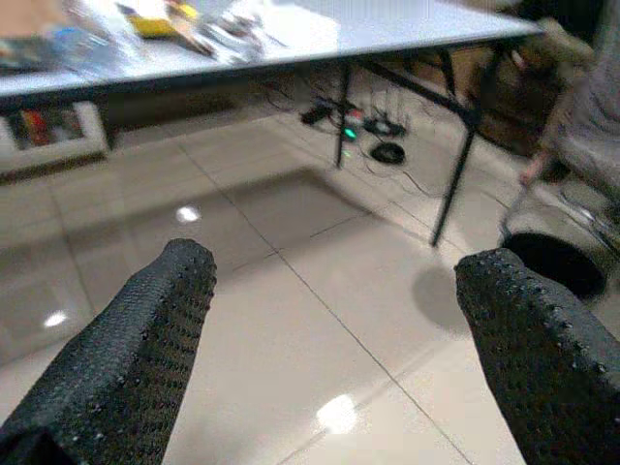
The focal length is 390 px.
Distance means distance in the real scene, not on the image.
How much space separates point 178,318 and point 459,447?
87.4 centimetres

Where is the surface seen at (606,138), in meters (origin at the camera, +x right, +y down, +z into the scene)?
(0.750, -0.224, 0.963)

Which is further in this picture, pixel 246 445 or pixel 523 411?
pixel 246 445

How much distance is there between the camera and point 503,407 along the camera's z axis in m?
0.081

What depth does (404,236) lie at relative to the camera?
1233 mm

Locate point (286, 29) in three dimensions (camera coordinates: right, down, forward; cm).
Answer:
(-3.1, -30.5, 59.8)

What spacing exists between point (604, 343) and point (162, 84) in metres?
0.539

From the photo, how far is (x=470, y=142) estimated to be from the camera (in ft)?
3.300

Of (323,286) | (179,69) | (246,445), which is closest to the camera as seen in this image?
(179,69)

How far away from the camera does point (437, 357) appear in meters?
0.911

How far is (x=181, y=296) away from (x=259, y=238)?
3.745 feet

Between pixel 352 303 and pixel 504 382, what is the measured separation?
96.2 centimetres

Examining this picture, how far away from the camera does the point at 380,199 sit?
1.385 m

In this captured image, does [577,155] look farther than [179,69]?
Yes

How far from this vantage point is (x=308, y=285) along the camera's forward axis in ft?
3.512

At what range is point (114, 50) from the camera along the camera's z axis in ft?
1.589

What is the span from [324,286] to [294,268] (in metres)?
0.106

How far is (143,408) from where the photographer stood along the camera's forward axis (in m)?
0.063

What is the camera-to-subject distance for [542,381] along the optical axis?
68 mm

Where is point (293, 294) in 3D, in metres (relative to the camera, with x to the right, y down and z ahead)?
(-0.036, 0.176, 1.045)

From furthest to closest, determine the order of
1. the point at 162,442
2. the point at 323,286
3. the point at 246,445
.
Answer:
the point at 323,286
the point at 246,445
the point at 162,442

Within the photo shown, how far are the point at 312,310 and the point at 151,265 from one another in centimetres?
94.7

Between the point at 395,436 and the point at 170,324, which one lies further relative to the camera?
the point at 395,436
